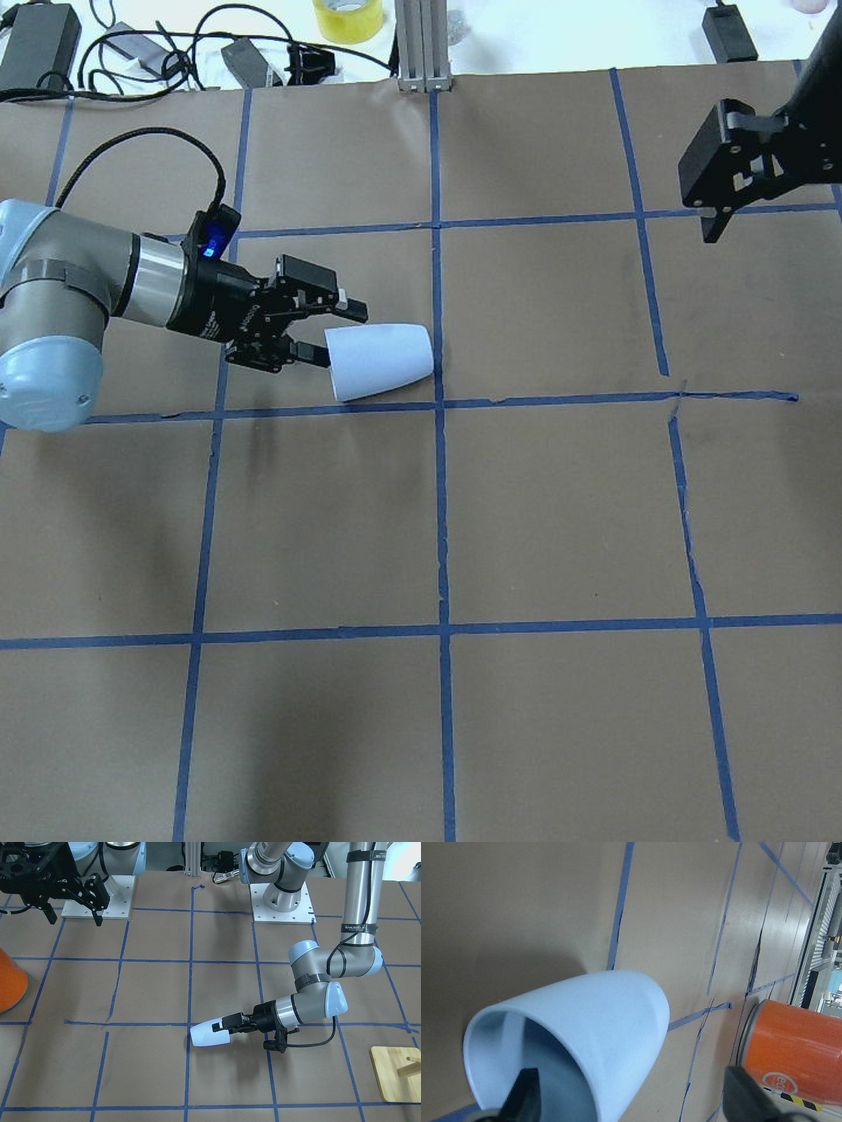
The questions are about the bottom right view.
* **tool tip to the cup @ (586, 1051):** 1.3 inches
